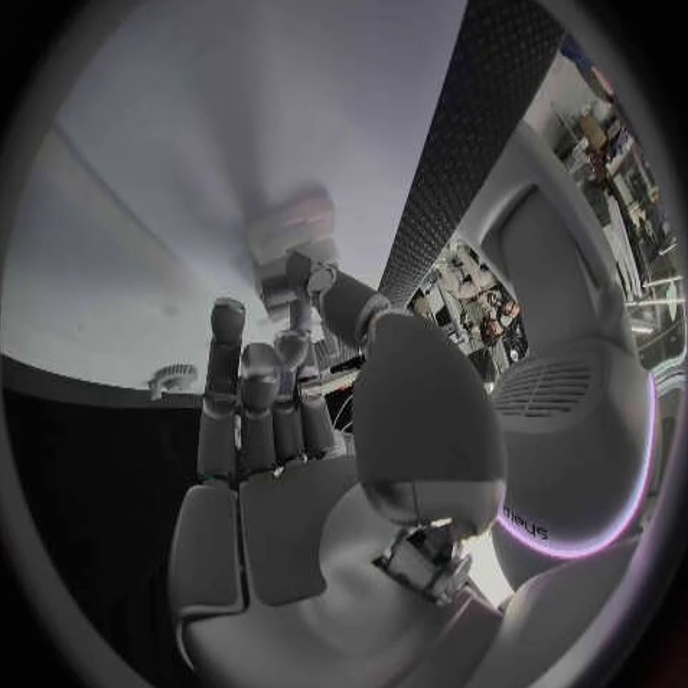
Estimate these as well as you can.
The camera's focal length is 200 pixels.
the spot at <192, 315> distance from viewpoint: 14.1 cm
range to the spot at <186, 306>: 12.8 cm
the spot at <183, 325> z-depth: 14.4 cm
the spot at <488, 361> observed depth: 232.5 cm
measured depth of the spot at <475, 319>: 230.9 cm
